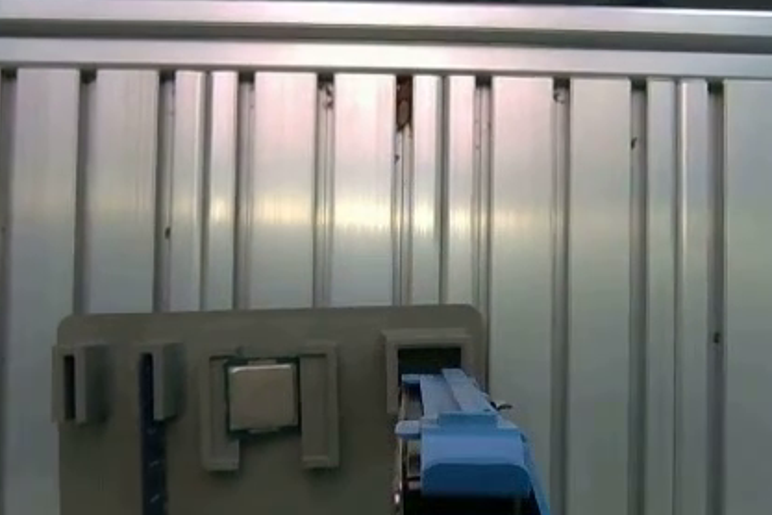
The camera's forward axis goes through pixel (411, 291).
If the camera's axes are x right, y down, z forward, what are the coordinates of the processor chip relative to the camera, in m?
[-0.072, 0.049, 0.347]
